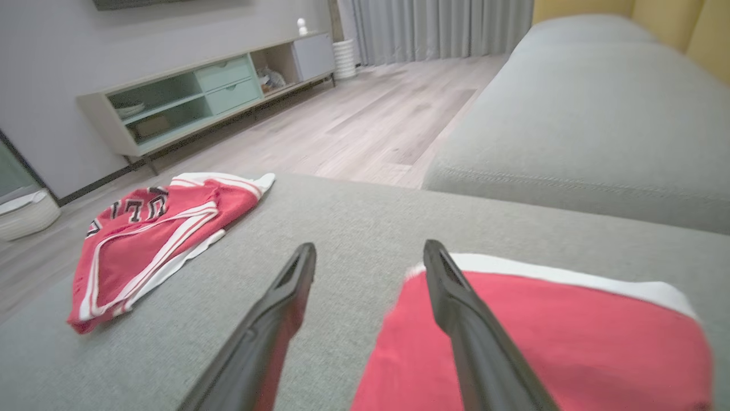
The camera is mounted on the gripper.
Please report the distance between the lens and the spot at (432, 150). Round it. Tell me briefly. Somewhere near 1.3 meters.
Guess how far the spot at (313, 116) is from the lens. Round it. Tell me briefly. Approximately 2.2 meters.
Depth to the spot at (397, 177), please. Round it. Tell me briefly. 1.2 meters or so.
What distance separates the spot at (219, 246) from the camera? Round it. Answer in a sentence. The camera is 0.3 meters from the spot at (219, 246).
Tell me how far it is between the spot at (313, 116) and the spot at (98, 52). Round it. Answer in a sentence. My estimate is 1.4 meters.
